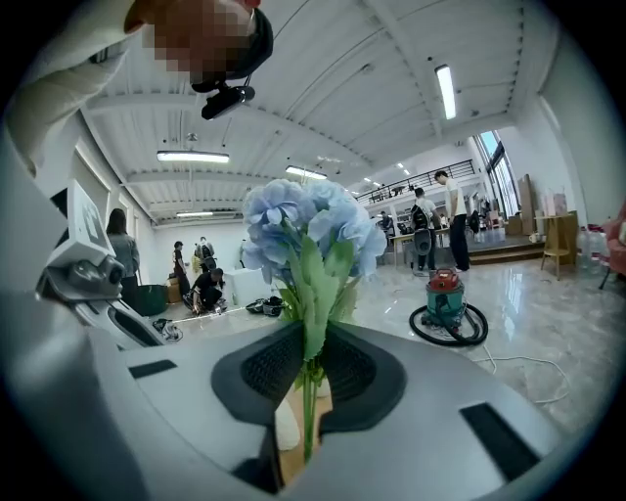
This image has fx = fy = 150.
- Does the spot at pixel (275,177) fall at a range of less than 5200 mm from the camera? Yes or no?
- Yes
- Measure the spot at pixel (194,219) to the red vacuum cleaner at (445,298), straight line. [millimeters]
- Close to 6641 mm.
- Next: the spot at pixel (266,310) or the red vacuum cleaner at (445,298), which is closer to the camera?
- Closer: the red vacuum cleaner at (445,298)
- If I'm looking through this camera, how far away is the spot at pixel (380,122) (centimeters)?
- Close to 213.8 cm.
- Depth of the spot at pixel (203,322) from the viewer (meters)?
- That's 1.878 m.
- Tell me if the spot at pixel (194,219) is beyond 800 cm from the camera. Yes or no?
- No
